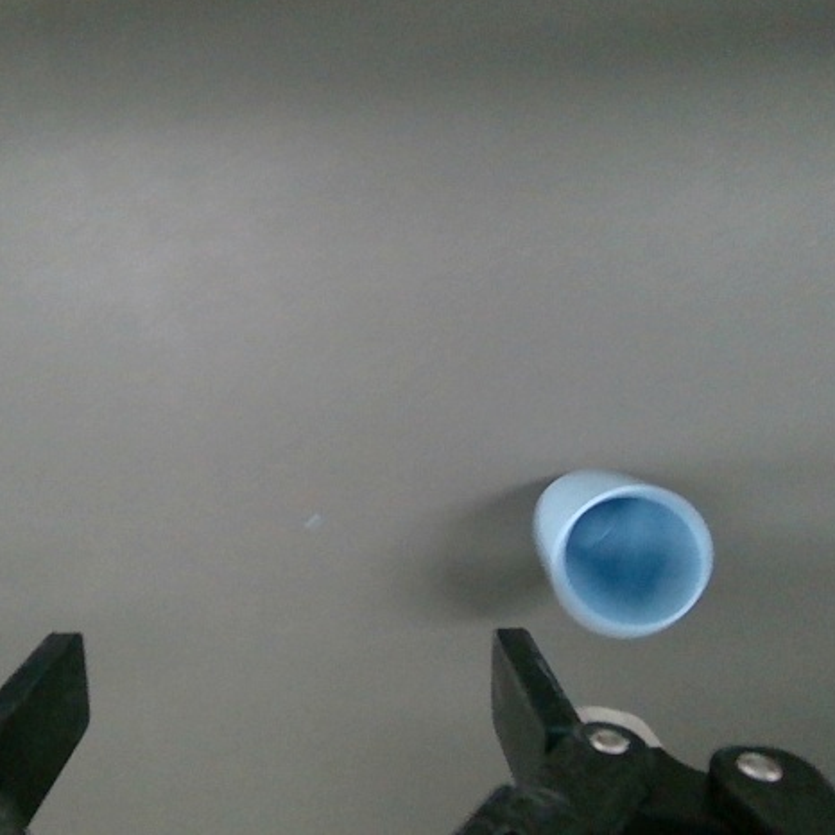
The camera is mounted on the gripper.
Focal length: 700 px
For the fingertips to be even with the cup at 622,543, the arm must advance 0.287 meters.
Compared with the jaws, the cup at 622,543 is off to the right.
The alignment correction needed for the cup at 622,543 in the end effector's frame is 0.198 meters to the right and 0.049 meters down.
